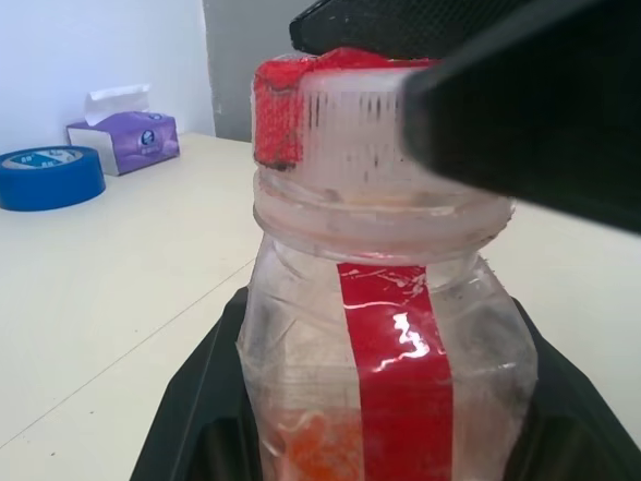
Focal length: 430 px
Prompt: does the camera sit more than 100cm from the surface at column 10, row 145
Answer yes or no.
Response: no

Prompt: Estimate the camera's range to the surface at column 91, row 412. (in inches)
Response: 9.1

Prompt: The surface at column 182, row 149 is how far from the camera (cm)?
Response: 71.7

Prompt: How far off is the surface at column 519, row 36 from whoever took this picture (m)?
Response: 0.046

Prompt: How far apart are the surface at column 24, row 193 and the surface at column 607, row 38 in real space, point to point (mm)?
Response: 563

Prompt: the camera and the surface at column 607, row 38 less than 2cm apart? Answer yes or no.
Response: no

